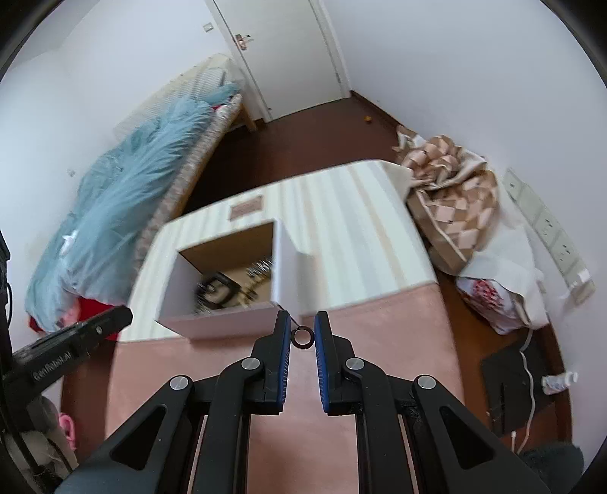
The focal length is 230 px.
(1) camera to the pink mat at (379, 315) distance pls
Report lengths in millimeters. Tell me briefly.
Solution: 246 mm, roughly.
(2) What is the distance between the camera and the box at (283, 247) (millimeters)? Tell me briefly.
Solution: Roughly 268 mm.
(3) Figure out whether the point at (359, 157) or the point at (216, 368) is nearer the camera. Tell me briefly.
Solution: Closer: the point at (216, 368)
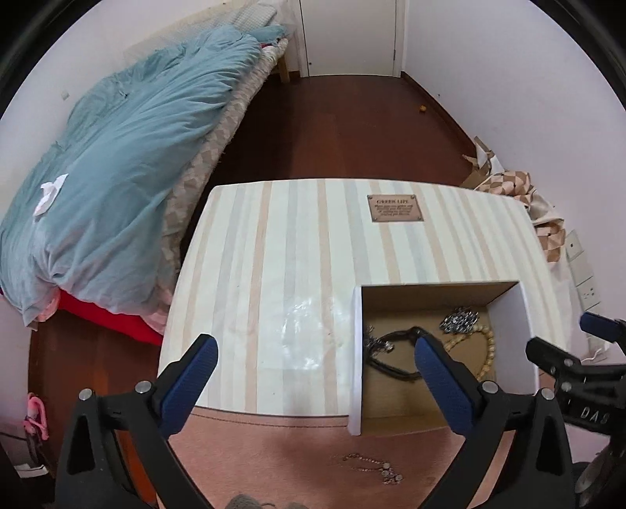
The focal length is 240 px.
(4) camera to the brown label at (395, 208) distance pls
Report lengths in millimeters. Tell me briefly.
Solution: 315 mm, roughly.
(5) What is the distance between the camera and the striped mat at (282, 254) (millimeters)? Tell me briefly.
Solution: Roughly 293 mm.
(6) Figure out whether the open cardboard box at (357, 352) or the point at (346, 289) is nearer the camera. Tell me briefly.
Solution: Closer: the open cardboard box at (357, 352)
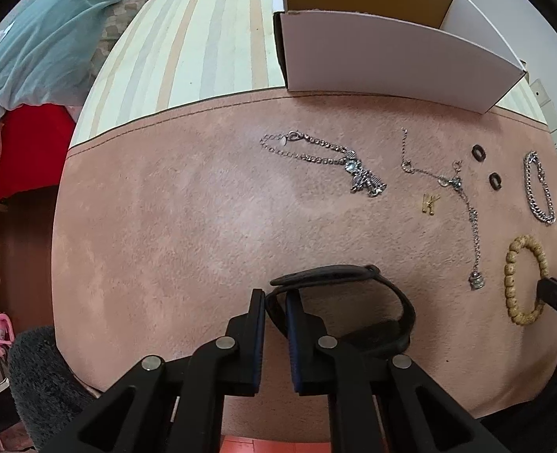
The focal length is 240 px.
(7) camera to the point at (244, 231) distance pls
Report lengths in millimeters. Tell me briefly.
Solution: 151 mm, roughly.
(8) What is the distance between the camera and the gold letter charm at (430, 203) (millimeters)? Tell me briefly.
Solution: Roughly 143 mm.
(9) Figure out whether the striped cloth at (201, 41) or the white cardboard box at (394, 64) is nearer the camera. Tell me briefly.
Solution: Closer: the white cardboard box
